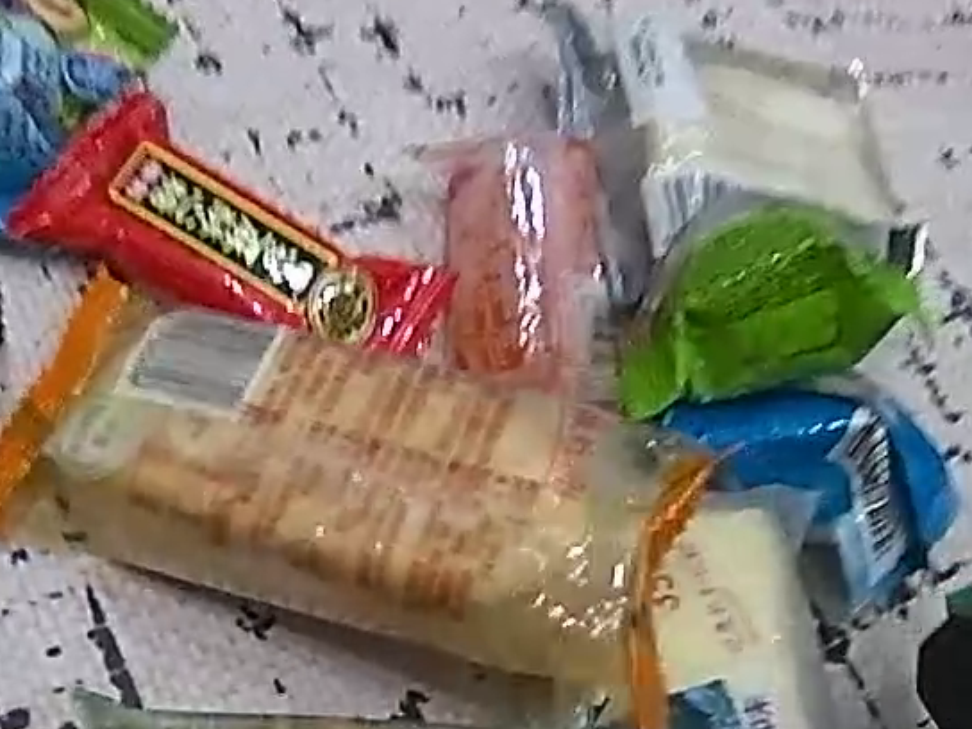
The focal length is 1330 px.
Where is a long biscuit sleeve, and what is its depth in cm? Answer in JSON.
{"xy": [347, 519], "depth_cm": 18.1}
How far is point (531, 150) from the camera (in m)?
0.233
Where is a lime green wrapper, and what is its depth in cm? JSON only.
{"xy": [758, 313], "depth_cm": 21.5}
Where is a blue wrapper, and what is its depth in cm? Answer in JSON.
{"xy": [838, 456], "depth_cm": 22.2}
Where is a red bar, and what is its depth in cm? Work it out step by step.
Position in the image: (231, 233)
Edge pixels: (58, 155), (438, 326)
Apparent size = √((438 - 58)² + (326 - 155)²) = 417 px
Physical size ≈ 7.2 cm
Distance from the camera = focal length × physical size / apparent size = 1330 × 7.2 / 417 = 23.0 cm
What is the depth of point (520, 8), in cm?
28.3
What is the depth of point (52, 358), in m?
0.208
